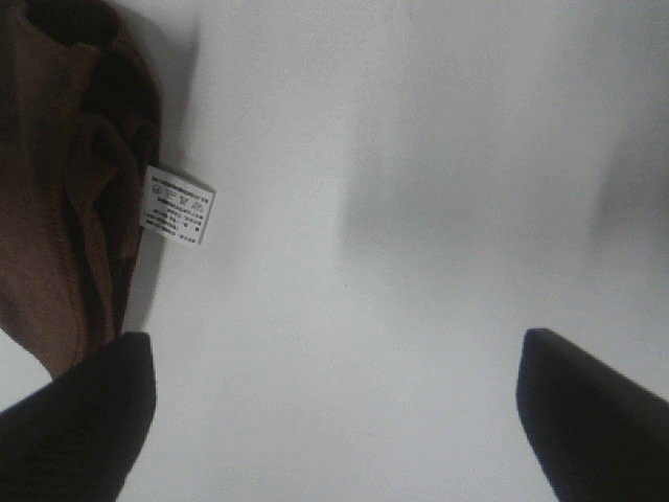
**Checking alignment with the tag at pixel x=175, y=206: does the arm go left or right?**
Going by the photo, left.

**If the hand keeps moving straight where it points, how far until the fingertips are level with the tag at pixel x=175, y=206?**
That'd be 10.2 cm.

**vertical offset, wrist-cam image, gripper line to the tag at pixel x=175, y=206**
Roughly 0.7 cm up.

